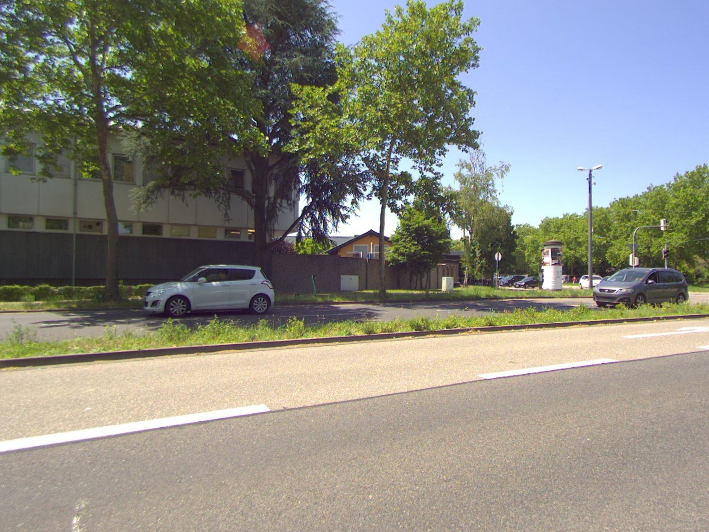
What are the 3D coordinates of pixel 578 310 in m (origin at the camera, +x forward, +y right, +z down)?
(13.90, 6.84, 1.31)

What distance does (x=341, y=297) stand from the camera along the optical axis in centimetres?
1926

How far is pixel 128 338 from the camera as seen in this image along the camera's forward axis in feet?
26.2

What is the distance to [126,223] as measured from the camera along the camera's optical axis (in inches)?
1118

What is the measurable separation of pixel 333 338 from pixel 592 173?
39724 millimetres

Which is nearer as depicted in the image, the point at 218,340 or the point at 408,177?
the point at 218,340

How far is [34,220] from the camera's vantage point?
75.6ft

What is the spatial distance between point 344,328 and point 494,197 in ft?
113

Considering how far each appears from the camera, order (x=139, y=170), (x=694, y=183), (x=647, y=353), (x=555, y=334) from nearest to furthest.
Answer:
(x=647, y=353) < (x=555, y=334) < (x=139, y=170) < (x=694, y=183)

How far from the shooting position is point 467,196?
142ft

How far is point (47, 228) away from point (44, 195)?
1604mm

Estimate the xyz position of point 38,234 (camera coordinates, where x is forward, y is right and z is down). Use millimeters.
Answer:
(23068, -15945, -1519)

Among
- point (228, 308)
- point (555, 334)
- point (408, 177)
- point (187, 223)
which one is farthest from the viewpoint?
point (187, 223)

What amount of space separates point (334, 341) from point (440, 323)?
9.85 ft

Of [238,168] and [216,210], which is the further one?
[238,168]

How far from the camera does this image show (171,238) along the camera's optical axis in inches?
1029

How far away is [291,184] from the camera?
81.7 ft

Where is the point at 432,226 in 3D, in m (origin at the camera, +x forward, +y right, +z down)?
(34.35, 5.90, -2.88)

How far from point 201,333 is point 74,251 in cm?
1923

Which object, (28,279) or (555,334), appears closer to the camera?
(555,334)

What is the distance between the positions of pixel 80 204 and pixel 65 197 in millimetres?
723

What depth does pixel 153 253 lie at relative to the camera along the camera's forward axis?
25.7m

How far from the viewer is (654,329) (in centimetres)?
1105
